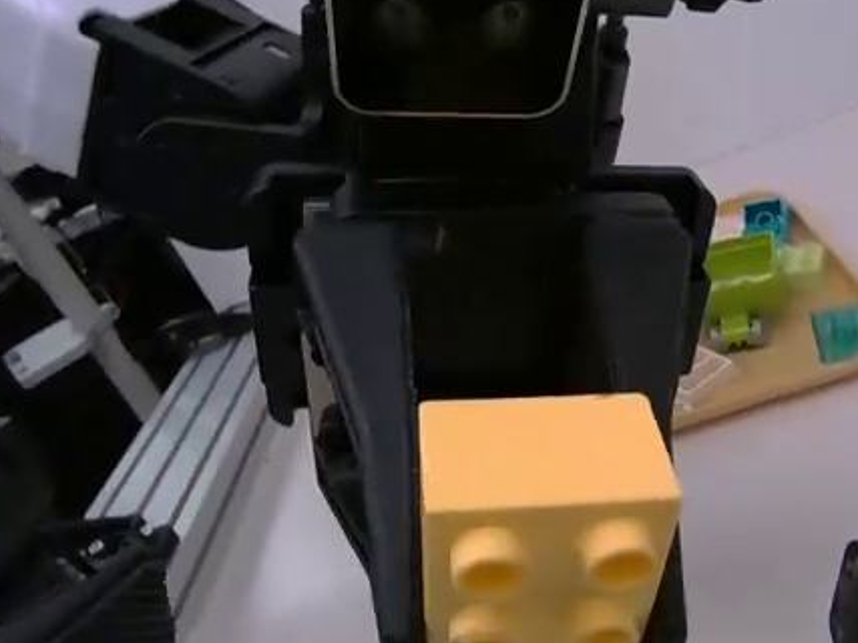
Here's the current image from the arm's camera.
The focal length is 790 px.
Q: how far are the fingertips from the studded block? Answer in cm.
Roughly 1.0 cm.
